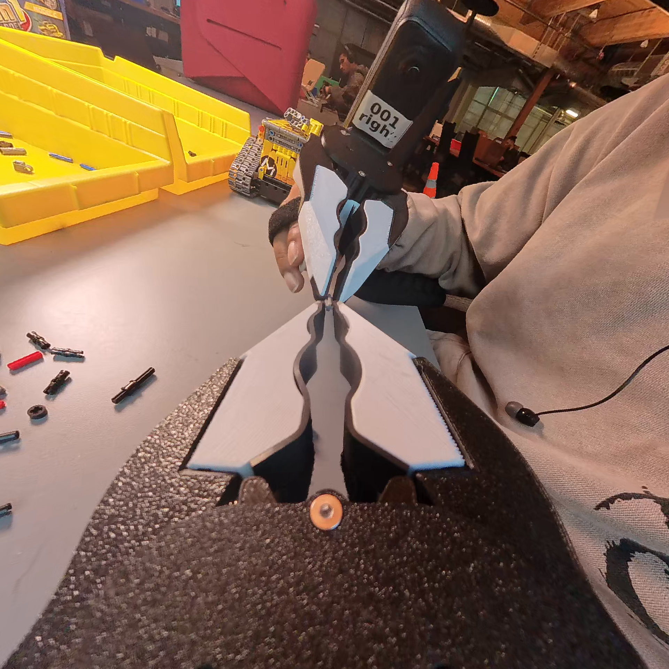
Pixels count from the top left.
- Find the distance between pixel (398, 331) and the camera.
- Approximately 13.4 inches.
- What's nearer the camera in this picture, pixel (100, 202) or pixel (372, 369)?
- Pixel (372, 369), I think.
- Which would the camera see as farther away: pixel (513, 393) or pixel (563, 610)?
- My answer is pixel (513, 393).
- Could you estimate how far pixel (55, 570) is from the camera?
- The camera is 4.8 inches from pixel (55, 570).
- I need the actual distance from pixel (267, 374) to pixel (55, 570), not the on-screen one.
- ~5.4 inches
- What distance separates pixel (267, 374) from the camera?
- I'd estimate 3.5 inches.
